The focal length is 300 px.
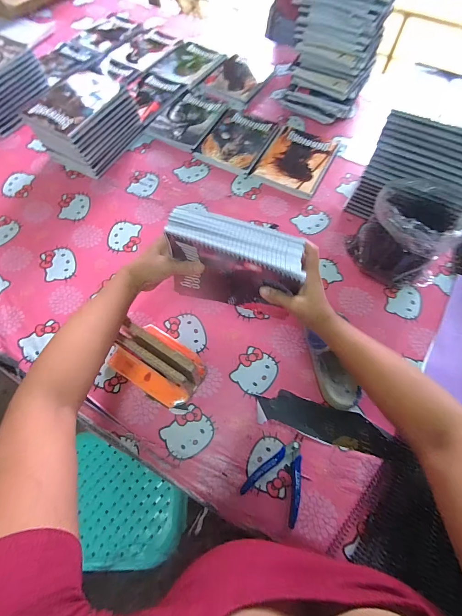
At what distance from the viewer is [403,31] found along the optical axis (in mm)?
1288

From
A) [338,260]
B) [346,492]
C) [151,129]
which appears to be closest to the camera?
[346,492]

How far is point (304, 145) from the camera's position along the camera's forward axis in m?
0.773

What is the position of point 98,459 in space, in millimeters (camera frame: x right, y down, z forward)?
(-210, 239, 480)

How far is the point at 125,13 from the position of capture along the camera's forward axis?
1092 millimetres

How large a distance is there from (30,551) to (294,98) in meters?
1.004

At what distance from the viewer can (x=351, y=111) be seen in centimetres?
83.7

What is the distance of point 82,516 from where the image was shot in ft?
1.460

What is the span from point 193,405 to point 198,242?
0.915 feet

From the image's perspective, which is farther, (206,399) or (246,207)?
(246,207)

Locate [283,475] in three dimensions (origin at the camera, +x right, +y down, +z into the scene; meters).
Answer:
(0.081, 0.259, 0.470)

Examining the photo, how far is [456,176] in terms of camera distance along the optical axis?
52.0 cm

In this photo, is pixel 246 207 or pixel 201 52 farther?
pixel 201 52

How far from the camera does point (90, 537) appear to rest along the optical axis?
1.431 feet

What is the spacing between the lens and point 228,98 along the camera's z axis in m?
0.859

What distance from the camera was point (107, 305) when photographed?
0.388m

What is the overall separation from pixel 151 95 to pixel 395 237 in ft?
2.535

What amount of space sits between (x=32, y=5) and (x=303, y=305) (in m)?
1.425

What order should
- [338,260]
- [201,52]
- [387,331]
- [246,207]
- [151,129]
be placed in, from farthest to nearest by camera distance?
1. [201,52]
2. [151,129]
3. [246,207]
4. [338,260]
5. [387,331]

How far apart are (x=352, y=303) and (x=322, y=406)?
0.711ft

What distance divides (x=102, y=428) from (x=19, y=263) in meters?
0.405

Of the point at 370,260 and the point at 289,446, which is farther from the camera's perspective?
the point at 370,260

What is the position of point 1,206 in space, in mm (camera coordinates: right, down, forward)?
(-539, -238, 711)
